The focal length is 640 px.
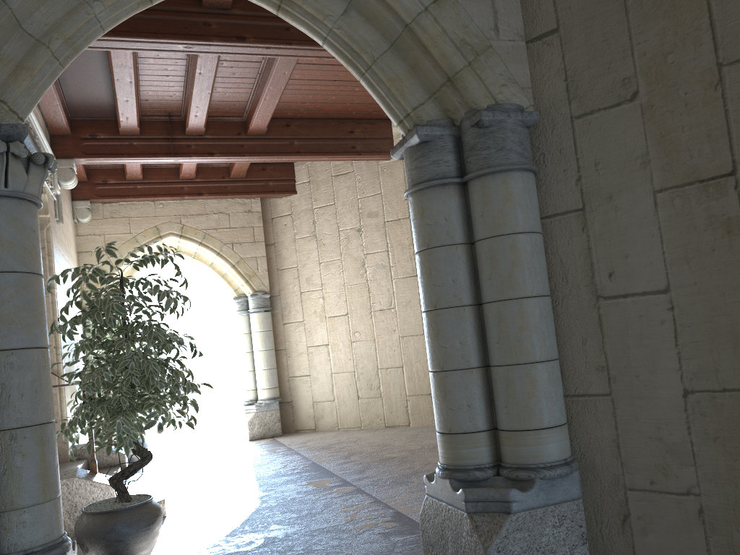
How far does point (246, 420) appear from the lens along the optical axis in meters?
7.69

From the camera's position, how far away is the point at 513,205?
7.51 ft

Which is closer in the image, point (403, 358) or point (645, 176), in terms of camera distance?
point (645, 176)

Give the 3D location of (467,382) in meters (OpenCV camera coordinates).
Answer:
(0.36, 0.28, 2.35)

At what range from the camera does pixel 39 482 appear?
1904 mm

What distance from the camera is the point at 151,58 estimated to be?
492 centimetres

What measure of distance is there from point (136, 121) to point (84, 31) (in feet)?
12.5

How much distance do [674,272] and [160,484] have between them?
3899 millimetres

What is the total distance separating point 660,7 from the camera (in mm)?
2142

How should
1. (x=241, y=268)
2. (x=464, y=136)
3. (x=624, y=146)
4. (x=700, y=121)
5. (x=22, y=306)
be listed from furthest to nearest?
(x=241, y=268) > (x=464, y=136) > (x=624, y=146) > (x=700, y=121) > (x=22, y=306)

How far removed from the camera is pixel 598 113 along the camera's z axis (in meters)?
2.29

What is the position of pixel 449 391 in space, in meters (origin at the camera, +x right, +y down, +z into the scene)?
(0.30, 0.31, 2.37)

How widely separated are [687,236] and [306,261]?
6080 mm

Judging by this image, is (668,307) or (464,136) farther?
(464,136)

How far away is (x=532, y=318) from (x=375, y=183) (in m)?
5.45

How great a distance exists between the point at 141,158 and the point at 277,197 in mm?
2269

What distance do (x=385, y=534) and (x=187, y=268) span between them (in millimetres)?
6983

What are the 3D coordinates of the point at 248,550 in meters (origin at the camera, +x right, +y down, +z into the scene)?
(-0.61, 1.22, 3.22)

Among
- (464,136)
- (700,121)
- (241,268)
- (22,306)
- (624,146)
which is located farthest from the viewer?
(241,268)

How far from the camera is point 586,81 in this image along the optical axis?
7.62 feet

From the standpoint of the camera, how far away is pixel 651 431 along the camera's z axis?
2.20 metres

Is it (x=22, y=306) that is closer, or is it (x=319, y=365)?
(x=22, y=306)

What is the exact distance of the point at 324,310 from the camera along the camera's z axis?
7.77 meters
